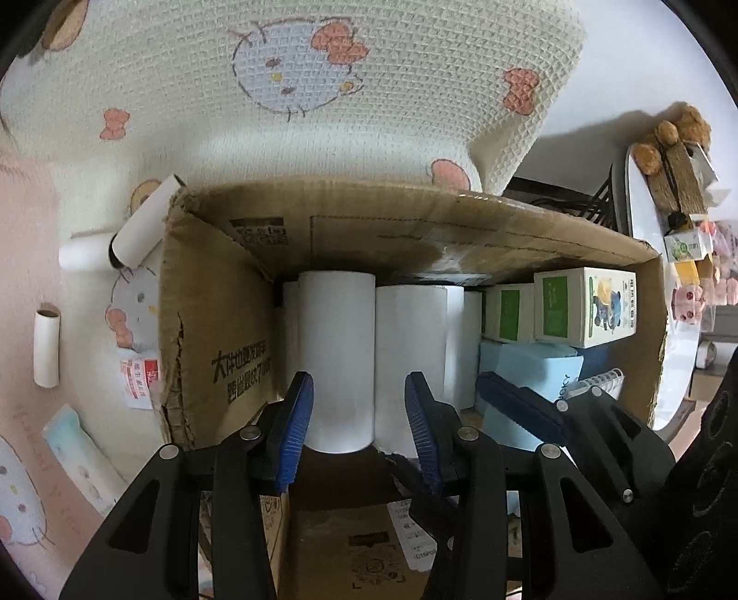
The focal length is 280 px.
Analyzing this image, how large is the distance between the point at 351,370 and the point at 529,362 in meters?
0.106

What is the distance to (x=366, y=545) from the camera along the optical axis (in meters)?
0.164

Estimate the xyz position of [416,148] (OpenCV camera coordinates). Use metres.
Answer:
(0.058, -0.176, 0.276)

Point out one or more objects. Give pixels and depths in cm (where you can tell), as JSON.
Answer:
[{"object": "cardboard tube", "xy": [46, 349]}, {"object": "spiral notebook", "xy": [600, 383]}, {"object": "light blue pack", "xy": [526, 368], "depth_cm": 14.9}, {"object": "cartoon-print blanket", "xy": [322, 93], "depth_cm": 19.5}, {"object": "white paper roll", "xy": [335, 360], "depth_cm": 14.3}, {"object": "cardboard box", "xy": [216, 323], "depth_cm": 10.1}]

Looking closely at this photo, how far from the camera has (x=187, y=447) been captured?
7.3 centimetres

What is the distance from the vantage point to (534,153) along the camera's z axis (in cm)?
48.9

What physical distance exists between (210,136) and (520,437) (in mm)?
382

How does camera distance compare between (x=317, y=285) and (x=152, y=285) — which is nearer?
(x=317, y=285)

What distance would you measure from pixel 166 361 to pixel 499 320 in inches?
8.58

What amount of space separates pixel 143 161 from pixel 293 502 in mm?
395

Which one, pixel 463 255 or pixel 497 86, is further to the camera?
pixel 497 86

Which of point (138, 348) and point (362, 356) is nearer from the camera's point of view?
point (362, 356)

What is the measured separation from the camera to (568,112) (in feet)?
1.049

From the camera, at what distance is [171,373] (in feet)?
0.235

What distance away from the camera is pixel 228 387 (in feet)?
0.360

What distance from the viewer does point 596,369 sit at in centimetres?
15.2

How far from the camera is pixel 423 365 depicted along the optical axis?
0.156m

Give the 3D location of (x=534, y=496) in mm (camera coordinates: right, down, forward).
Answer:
(49, 55, 57)
